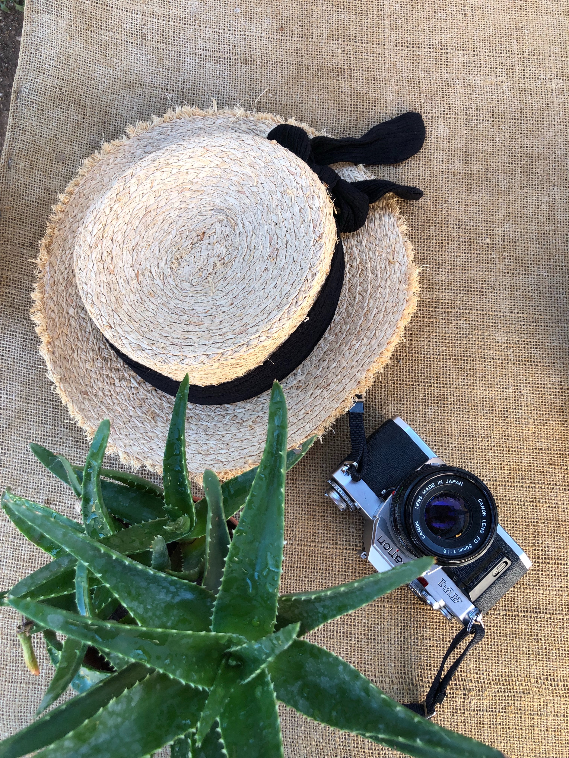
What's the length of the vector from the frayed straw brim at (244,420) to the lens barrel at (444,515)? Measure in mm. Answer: 152 mm
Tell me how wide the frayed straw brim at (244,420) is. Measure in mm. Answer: 266 mm
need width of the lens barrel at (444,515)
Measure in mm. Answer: 61 mm
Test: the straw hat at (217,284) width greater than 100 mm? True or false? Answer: true
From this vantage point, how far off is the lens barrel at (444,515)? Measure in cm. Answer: 51.0 cm
